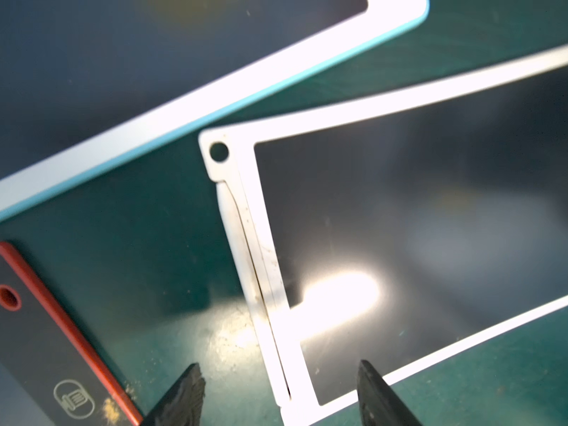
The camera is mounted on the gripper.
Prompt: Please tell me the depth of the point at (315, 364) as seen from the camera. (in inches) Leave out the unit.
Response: 5.2

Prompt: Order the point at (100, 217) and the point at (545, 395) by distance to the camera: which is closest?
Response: point at (100, 217)

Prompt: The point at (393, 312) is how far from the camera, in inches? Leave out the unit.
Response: 5.4

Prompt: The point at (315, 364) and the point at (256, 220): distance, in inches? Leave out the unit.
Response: 3.3

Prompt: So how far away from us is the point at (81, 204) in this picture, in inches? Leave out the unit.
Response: 3.8

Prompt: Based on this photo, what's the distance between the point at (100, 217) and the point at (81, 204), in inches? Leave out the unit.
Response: 0.3

